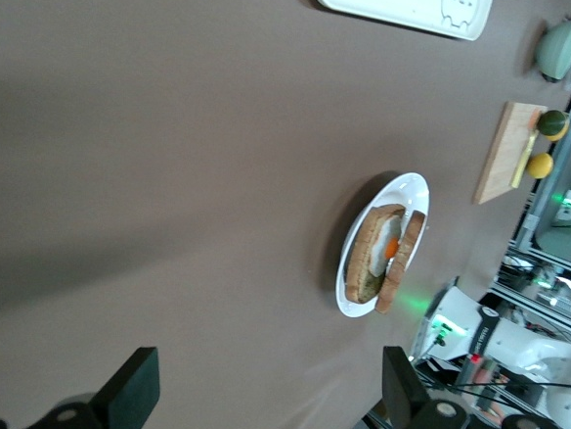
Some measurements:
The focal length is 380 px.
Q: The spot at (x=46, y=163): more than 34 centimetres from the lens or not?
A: Nope
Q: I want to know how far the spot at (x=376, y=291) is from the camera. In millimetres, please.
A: 561 millimetres or so.
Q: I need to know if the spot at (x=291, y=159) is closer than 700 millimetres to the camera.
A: Yep
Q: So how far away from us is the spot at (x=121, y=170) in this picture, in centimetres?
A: Its depth is about 25.4 centimetres.
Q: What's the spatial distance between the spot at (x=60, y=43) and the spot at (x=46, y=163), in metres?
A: Roughly 0.066 metres in a straight line.
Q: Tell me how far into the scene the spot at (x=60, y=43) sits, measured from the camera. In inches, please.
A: The spot at (x=60, y=43) sits about 8.0 inches away.
